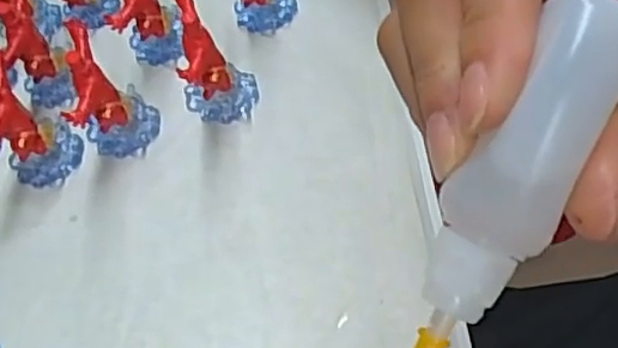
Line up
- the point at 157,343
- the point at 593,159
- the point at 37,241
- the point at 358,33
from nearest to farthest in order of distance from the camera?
1. the point at 593,159
2. the point at 157,343
3. the point at 37,241
4. the point at 358,33

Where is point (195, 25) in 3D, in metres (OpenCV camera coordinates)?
(-0.047, -0.061, 0.302)

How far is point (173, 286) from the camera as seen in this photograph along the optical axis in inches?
11.02

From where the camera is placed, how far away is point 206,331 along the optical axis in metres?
0.266

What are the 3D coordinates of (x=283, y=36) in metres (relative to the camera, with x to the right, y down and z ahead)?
(-0.013, -0.068, 0.360)

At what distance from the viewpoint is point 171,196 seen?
0.305 meters

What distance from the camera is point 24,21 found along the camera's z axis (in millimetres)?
332

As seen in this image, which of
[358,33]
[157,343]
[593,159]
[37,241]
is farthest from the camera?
[358,33]

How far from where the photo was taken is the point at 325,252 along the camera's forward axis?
0.278 metres

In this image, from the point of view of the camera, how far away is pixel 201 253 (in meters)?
0.286

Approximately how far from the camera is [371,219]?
0.282 metres

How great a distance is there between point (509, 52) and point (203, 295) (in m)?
0.176

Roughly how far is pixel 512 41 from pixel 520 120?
1.5 cm

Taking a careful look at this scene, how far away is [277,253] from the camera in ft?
0.918

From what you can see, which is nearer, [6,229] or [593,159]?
[593,159]

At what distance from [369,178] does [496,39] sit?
16.2 cm

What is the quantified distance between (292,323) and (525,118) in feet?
0.498

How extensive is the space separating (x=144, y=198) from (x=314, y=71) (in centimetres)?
9.7

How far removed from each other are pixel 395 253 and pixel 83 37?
160mm

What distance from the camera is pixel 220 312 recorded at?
0.885 ft

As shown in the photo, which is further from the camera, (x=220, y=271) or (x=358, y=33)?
(x=358, y=33)

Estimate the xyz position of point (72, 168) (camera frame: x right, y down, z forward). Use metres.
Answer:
(-0.103, -0.003, 0.325)

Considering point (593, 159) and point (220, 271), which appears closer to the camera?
point (593, 159)
